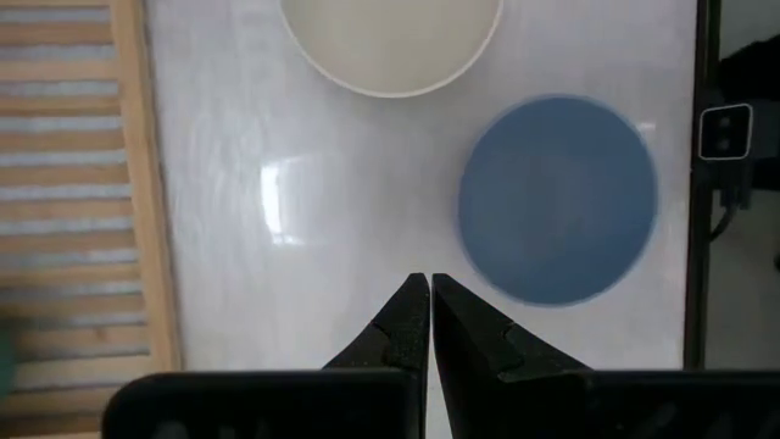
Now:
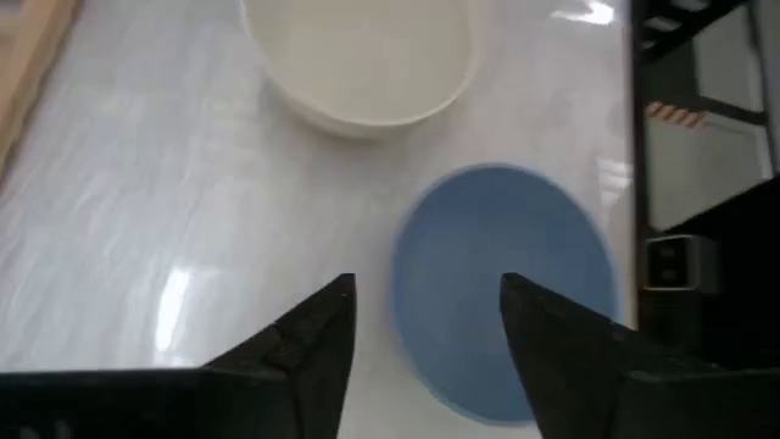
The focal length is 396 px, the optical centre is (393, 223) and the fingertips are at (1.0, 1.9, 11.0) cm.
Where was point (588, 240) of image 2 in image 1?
[635, 154]
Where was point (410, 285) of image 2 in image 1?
[477, 214]
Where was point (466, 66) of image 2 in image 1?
[494, 13]
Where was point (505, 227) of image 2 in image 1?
[557, 148]
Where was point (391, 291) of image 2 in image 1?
[461, 225]
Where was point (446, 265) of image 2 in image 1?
[507, 189]
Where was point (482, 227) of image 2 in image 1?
[536, 151]
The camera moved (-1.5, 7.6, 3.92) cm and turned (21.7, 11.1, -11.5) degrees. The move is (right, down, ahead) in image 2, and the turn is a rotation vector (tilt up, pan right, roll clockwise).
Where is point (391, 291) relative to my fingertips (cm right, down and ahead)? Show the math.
Same point in image 1: (461, 225)
Lens distortion: small
Corrected for the turn = (461, 225) rotated by (-21.7, -11.1, 11.5) degrees = (368, 388)
Disparity in y = 388 - 291 = 97 px
Pixels from centre = 388 - 223 = 165 px
Depth = (focal length * move down - pixels from centre * move ahead) / disparity = (396 * 7.6 - 165 * 3.92) / 97 = (3009.6 - 646.8) / 97 = 2362.8 / 97 = 24.4 cm
Right of the camera = (x - centre x) * depth / focal length = (391 - 393) * 24.4 / 396 = -0.1 cm
Down from the camera = (y - centre y) * depth / focal length = (291 - 223) * 24.4 / 396 = 4.2 cm
From the fingertips = (right, down, depth) - fingertips = (-0.1, 4.2, 24.4) - (1.0, 1.9, 11.0) = (-1.1, 2.3, 13.4) cm
Between the fingers? no
